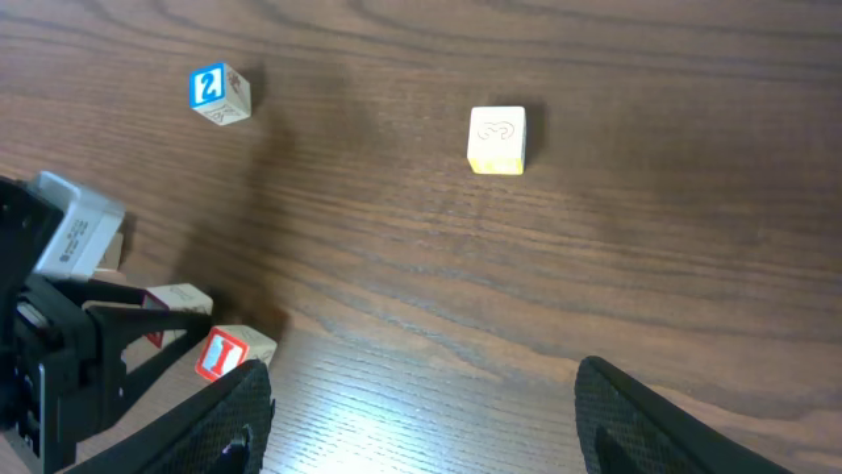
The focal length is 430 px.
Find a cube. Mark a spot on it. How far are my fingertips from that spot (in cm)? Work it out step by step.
Where the fingertips would meet: at (416, 391), depth ≈ 9.5 cm
Cube: at (497, 123), depth ≈ 23.7 cm
Forward = object depth - fingertip depth = 23.7 - 9.5 = 14.2 cm
Right of the fingertips ≈ 4.5 cm
Down from the fingertips ≈ -9.7 cm
Distance = sqrt(forward^2 + right^2 + down^2) = sqrt(14.2^2 + 4.5^2 + (-9.7)^2) = 17.8 cm
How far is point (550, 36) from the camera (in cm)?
27.0
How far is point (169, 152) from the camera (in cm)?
33.9
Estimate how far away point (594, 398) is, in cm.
8.6
